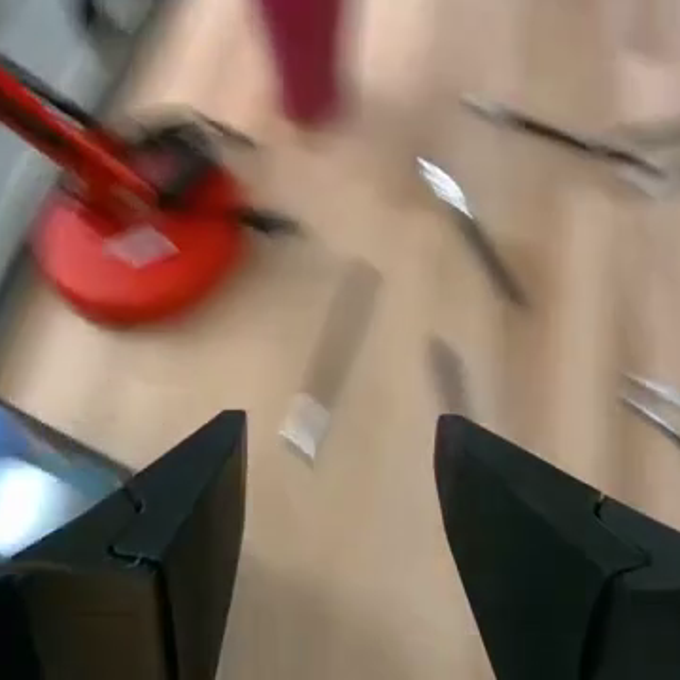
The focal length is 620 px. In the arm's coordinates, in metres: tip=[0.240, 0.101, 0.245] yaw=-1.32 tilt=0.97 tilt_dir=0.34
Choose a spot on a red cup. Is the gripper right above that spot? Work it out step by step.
Red cup: at (310, 110)
Spot straight below the gripper: (374, 656)
Error right in the image ~ -0.016 m
Error up in the image ~ 0.369 m
Image right, in the arm's axes = (cos(yaw), sin(yaw)) = (cos(-1.32), sin(-1.32)) = (0.248, -0.969)
Image up, in the arm's axes = (-sin(yaw), cos(yaw)) = (0.969, 0.248)
Move = error right * image right + error up * image up = -0.016 * (0.248, -0.969) + 0.369 * (0.969, 0.248) = (0.354, 0.107) m
New position = tip + move = (0.240, 0.101) + (0.354, 0.107) = (0.594, 0.208) m
Length of the move = sqrt(0.354**2 + 0.107**2) = 0.370 m
Lined up (within 0.02 m)? 0.370 >= 0.02, so no
